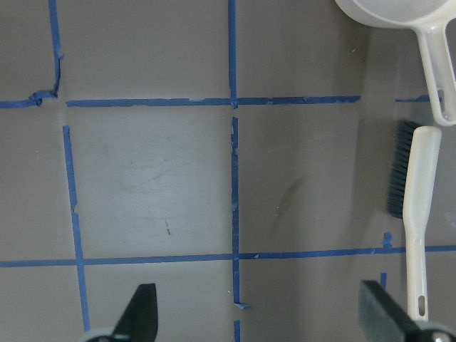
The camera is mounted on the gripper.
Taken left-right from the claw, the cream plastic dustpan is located 244 millimetres to the right.
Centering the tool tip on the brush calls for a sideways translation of 235 millimetres to the right.
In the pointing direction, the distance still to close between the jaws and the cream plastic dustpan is 297 millimetres.
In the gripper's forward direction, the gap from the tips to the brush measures 297 millimetres.
